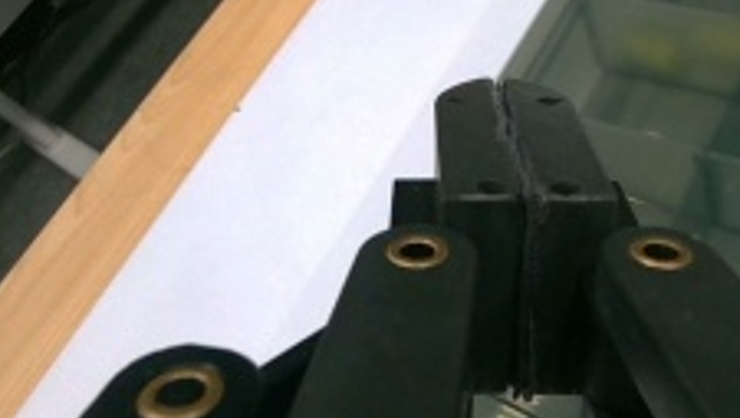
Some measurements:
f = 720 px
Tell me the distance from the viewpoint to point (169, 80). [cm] 43.1
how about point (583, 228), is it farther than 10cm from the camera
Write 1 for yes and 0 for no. 0
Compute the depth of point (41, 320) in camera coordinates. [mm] 372
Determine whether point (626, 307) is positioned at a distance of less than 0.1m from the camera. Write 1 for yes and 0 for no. 1
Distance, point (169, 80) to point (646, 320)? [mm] 402
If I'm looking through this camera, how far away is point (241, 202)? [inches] 12.7
